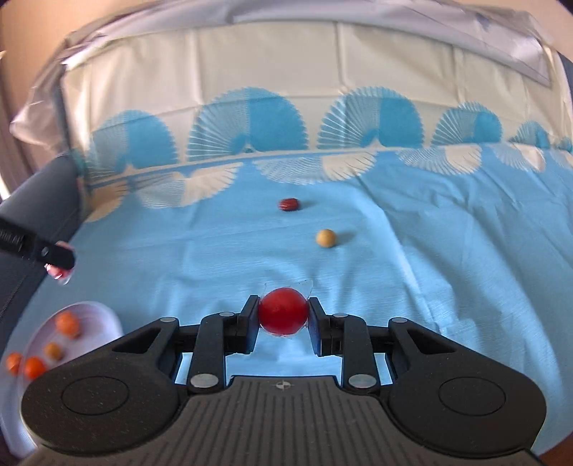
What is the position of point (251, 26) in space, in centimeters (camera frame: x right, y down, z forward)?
(-7.2, -46.2, 44.0)

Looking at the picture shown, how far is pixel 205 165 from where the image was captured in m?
0.585

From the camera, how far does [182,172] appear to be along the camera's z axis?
58.5 centimetres

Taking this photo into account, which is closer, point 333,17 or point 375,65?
point 333,17

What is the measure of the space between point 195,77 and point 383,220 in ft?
1.598

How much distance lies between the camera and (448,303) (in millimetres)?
258

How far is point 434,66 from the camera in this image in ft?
1.570

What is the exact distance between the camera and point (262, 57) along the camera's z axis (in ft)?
1.574

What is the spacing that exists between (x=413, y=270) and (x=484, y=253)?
12.2 cm

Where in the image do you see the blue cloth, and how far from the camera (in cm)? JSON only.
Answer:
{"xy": [429, 269], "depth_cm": 30.1}

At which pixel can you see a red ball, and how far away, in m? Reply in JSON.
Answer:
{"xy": [284, 311], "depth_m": 0.123}

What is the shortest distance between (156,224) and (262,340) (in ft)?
1.064

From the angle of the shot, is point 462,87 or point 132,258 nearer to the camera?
point 132,258

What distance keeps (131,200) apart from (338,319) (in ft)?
1.988

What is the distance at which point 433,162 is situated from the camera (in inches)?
20.32

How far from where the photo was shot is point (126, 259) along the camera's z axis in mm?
397

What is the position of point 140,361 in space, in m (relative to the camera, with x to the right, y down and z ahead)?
(-0.040, 0.033, 0.060)

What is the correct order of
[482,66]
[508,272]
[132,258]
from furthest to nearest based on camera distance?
1. [482,66]
2. [132,258]
3. [508,272]

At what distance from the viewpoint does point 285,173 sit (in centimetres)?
53.5
